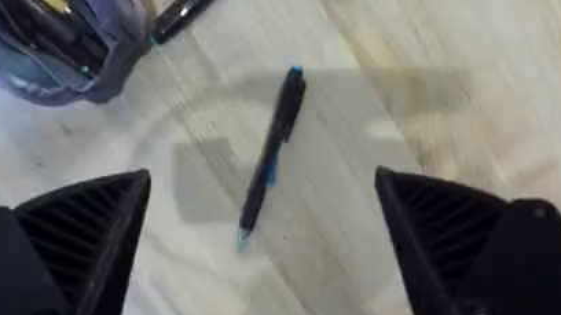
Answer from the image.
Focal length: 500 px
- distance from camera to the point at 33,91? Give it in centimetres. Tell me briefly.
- Looks like 30.1cm.
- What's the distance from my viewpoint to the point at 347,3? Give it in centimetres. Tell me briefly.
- Estimated at 36.4cm.
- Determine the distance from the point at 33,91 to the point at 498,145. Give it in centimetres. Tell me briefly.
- Straight line: 32.9cm.
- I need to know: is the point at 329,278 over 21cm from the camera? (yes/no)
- Yes.
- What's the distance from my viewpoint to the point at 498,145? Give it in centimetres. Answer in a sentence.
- Its depth is about 38.9cm.
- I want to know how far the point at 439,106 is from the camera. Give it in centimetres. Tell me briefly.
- About 38.1cm.
